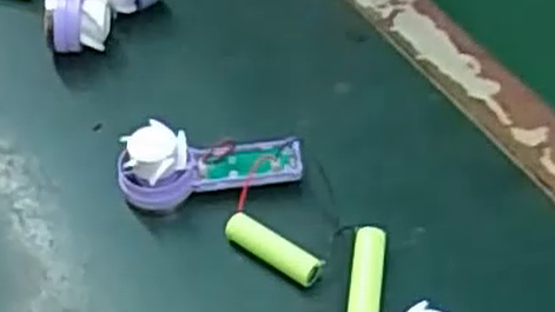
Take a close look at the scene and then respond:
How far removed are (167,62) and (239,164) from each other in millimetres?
117

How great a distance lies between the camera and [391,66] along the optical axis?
558mm

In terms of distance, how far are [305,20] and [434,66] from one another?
85mm

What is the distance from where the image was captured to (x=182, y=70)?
566mm

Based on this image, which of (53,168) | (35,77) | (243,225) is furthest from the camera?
(35,77)

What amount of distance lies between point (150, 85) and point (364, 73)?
129 mm

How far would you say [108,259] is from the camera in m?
0.464

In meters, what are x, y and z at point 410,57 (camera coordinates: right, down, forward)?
(0.079, -0.059, 0.557)

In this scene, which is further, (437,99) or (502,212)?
(437,99)

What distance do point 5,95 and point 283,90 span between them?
174 millimetres

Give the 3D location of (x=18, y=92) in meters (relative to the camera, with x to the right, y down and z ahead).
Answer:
(-0.161, -0.040, 0.558)

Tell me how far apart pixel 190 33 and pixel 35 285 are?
209 millimetres

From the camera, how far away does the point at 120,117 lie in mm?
538

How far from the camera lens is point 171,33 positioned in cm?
58.3

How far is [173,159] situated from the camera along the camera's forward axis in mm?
467

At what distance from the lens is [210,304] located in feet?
1.447

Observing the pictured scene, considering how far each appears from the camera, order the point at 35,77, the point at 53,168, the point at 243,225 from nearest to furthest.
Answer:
the point at 243,225
the point at 53,168
the point at 35,77

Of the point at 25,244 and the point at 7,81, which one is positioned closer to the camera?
the point at 25,244

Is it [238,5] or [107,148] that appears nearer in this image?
[107,148]

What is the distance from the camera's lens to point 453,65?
54.9cm

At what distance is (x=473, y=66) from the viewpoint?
548mm

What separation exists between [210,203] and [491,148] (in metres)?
0.157

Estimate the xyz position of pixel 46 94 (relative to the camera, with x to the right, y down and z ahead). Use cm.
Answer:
(-14.2, -3.8, 55.7)
